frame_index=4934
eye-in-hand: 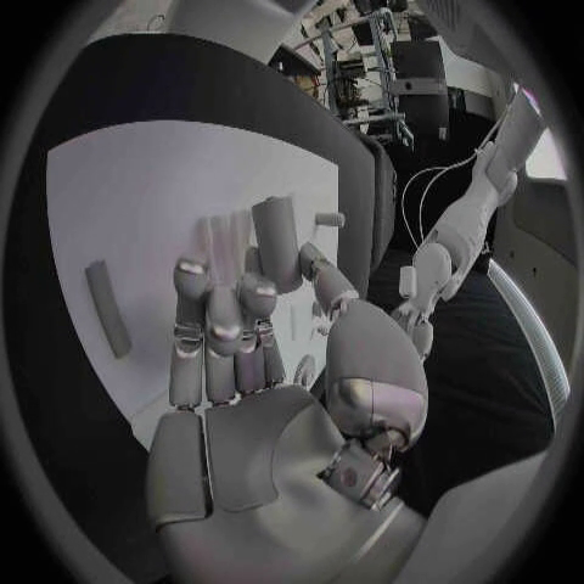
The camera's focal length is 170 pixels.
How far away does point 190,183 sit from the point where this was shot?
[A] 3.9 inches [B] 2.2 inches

A

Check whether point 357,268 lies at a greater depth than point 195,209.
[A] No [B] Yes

B

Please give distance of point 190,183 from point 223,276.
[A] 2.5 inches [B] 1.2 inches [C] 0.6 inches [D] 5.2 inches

A

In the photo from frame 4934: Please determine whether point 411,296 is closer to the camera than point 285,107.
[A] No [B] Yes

A

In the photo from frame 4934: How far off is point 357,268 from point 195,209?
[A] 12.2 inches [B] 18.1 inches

B

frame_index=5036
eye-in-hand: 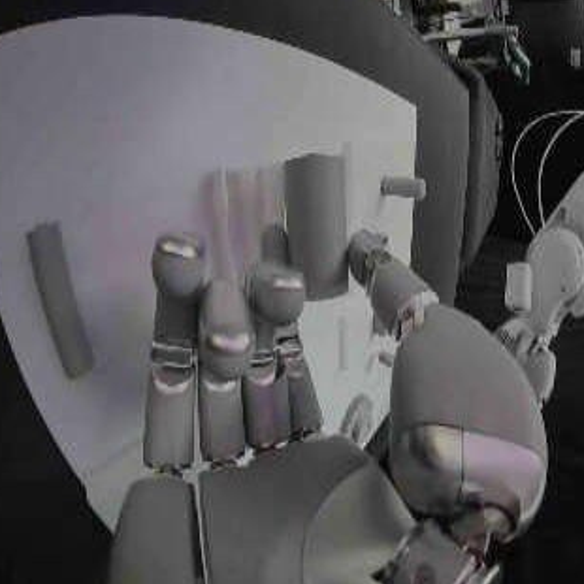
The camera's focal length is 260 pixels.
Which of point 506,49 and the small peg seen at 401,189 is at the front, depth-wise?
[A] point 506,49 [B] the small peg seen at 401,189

B

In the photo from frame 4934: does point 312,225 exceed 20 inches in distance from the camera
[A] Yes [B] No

B

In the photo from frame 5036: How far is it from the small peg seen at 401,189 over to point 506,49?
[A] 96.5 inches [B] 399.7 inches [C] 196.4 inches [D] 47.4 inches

D

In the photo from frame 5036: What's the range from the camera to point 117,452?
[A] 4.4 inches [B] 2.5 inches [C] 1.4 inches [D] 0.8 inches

A

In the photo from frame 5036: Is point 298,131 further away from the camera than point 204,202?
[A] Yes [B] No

A

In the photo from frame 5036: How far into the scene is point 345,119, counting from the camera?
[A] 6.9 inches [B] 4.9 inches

A

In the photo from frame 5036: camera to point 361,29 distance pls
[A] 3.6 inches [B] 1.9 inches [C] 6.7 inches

C

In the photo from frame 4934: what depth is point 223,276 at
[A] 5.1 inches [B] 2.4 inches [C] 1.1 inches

A

